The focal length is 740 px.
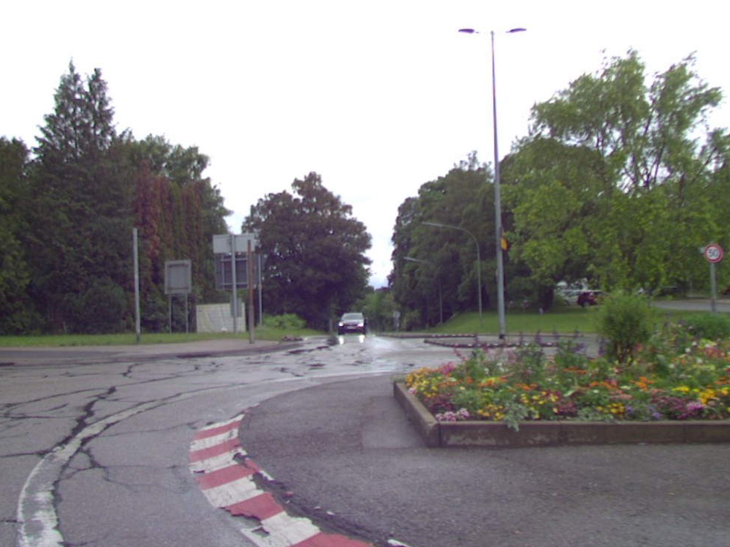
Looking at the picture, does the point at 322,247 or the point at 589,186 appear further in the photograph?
the point at 322,247

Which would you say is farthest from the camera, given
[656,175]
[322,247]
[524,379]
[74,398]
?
[322,247]

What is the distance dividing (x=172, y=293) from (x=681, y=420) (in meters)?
29.9

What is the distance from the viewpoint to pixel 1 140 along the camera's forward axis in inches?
1323

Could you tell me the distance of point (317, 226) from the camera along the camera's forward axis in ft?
251

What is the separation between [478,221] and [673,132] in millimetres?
21017

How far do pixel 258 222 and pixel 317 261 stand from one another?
7.72m

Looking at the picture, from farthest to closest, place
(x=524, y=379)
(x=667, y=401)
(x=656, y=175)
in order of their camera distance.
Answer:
(x=656, y=175), (x=524, y=379), (x=667, y=401)

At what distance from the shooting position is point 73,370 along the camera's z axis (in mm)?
15242

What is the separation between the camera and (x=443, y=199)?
8151 cm

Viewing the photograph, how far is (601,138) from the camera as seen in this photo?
48.8 meters

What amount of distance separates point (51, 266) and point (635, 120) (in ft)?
105

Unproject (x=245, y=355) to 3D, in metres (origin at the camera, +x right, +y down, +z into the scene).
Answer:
(-3.28, 2.19, 20.03)

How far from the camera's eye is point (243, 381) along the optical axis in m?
13.0

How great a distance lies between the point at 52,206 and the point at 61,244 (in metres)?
1.77

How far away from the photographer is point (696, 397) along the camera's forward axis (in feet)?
21.9

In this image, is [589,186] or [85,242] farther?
[589,186]

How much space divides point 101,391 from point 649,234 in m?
39.3

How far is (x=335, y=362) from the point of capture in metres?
17.2

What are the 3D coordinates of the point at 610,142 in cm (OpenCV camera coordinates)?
(1443, -756, 4637)

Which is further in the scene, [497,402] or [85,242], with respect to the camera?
[85,242]

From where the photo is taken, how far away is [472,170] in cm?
8066

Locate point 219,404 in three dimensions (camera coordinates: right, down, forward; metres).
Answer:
(-1.99, 1.73, 9.90)
